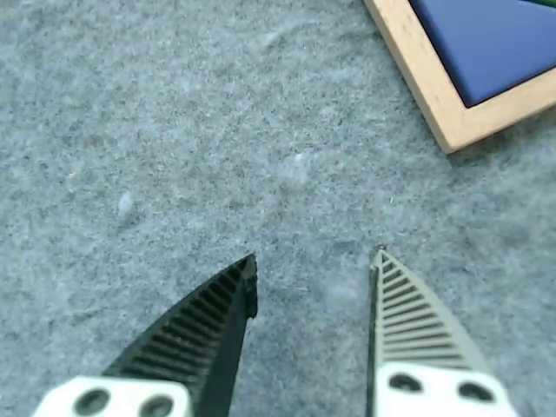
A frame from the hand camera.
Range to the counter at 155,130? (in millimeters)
147 mm
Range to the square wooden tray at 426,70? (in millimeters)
124 mm
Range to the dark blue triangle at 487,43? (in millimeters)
120 mm
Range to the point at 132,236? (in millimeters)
146 mm
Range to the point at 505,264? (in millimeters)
124 mm
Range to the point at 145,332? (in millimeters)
94 mm
